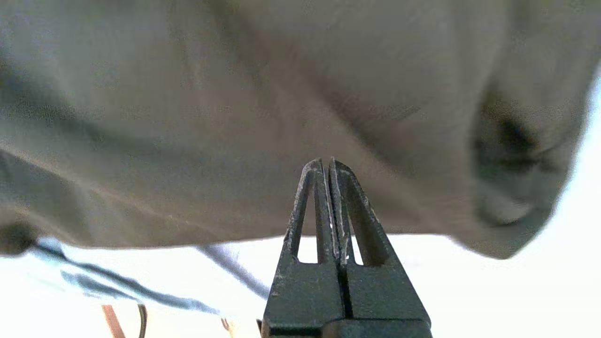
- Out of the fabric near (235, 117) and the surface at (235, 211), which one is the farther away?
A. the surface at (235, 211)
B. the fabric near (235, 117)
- A
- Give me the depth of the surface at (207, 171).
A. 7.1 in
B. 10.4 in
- A
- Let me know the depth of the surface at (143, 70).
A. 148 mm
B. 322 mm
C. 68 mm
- A
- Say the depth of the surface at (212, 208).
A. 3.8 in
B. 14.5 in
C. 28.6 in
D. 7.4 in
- D
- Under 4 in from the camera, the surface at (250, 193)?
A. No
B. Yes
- A
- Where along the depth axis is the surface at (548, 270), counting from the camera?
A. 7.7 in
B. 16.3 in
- A
